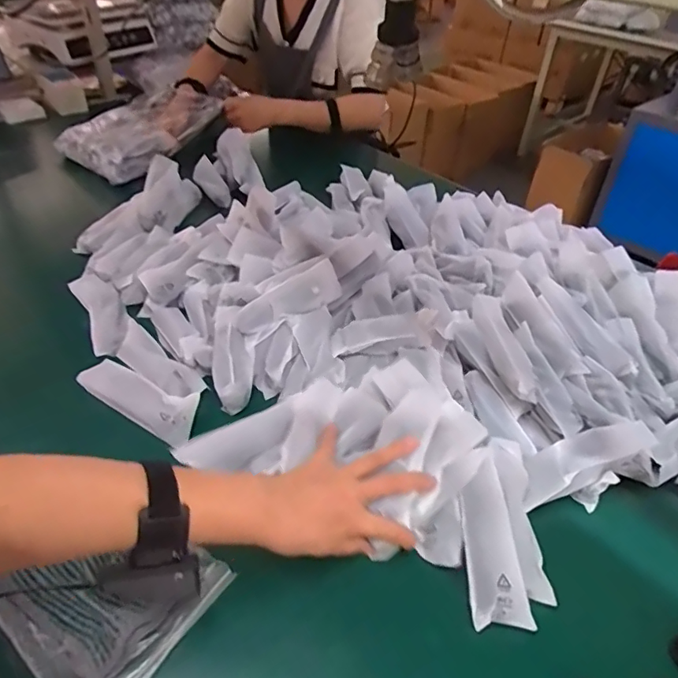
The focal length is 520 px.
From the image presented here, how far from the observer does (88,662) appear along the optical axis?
39.6 cm

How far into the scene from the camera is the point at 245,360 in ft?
2.06

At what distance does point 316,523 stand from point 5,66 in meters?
1.47

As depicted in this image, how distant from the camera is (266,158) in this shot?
4.601ft

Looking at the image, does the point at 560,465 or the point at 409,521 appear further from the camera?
the point at 560,465

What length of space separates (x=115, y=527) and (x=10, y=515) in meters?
0.06

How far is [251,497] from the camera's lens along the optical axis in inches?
16.13

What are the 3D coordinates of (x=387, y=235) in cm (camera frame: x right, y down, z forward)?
(8.4, -18.0, 90.4)

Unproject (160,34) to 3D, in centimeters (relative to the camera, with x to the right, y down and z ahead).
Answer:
(-51.3, -87.5, 149.8)

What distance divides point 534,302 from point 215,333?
409 mm

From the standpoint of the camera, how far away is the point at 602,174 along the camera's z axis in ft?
7.00

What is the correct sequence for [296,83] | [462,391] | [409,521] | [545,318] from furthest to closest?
[296,83] > [545,318] > [462,391] > [409,521]

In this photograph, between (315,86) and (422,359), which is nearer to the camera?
(422,359)

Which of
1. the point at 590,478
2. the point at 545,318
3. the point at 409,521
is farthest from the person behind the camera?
the point at 545,318

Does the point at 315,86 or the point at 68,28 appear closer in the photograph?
the point at 315,86

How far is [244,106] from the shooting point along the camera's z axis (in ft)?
3.54

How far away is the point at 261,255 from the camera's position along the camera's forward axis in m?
0.75

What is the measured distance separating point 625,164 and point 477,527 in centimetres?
193.2

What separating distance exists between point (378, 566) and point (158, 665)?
0.19 m

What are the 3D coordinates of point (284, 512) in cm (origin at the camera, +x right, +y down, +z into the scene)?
(-4.4, 14.1, 42.3)

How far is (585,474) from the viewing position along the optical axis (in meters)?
0.52

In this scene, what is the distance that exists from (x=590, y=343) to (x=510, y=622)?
1.140ft

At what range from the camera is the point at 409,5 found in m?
0.42
